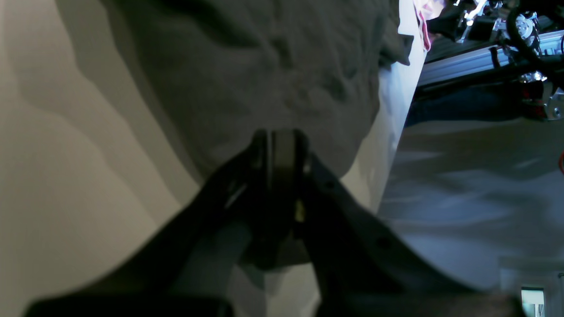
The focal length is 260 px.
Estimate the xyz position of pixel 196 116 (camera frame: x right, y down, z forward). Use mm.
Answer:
(-35, -17, 109)

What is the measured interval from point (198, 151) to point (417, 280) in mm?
90

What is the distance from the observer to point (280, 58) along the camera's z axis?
148 mm

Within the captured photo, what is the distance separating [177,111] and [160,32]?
29mm

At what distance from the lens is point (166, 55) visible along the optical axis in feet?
0.325

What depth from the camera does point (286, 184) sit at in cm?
10.0

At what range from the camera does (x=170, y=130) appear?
10.4 cm

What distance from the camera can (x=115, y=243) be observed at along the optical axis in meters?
0.088

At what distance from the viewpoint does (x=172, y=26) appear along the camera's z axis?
9.9 cm

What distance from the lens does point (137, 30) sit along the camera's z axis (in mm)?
93

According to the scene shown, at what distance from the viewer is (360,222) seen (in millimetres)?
71

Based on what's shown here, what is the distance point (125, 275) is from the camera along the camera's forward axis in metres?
0.055

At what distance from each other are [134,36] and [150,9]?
0.46 inches

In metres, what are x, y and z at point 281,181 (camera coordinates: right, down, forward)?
(0.000, 0.009, 0.100)

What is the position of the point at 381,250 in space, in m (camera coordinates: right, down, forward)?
(0.024, 0.022, 0.063)
